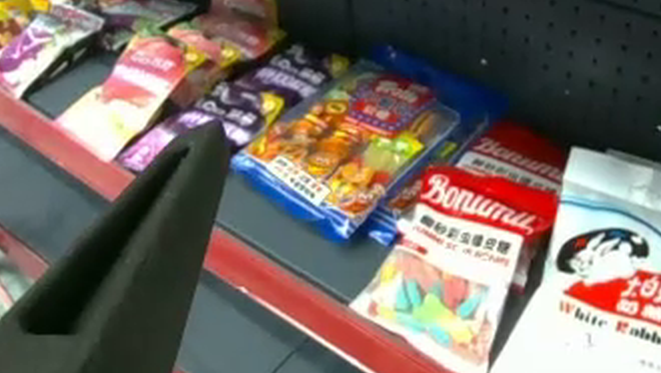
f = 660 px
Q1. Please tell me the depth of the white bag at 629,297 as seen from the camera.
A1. 48.3 centimetres.

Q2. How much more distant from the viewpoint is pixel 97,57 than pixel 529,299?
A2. 36.8 centimetres.

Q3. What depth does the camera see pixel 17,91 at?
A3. 84.1 centimetres.

